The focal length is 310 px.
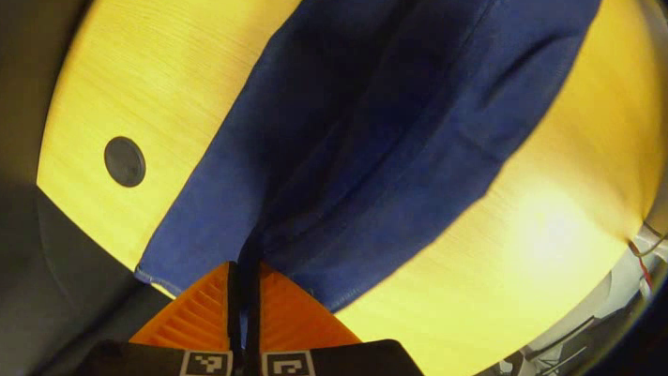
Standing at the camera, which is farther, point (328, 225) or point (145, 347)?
point (328, 225)

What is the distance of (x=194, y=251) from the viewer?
0.798 ft

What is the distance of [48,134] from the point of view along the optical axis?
0.212 m

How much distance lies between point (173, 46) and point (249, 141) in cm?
10.7

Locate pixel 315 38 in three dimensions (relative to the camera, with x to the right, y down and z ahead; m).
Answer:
(-0.007, -0.112, 0.179)

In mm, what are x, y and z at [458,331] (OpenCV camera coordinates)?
(158, 189, 293)

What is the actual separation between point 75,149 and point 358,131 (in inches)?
10.86

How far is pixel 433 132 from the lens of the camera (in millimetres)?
194

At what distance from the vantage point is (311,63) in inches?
7.28

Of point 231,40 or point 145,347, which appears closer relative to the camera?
point 145,347

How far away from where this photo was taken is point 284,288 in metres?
0.124

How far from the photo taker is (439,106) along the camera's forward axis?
190 mm

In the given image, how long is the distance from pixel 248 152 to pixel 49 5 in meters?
0.235

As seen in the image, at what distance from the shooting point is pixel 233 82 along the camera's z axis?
193 mm

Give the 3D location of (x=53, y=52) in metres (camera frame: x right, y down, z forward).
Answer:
(-0.256, -0.143, 0.159)

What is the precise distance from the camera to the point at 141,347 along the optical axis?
0.063 metres

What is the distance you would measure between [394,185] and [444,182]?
0.129 ft

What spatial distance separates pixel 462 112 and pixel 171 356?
213 mm

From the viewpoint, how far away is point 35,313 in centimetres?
27.1

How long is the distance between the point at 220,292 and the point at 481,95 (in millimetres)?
207

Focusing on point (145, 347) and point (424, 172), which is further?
point (424, 172)
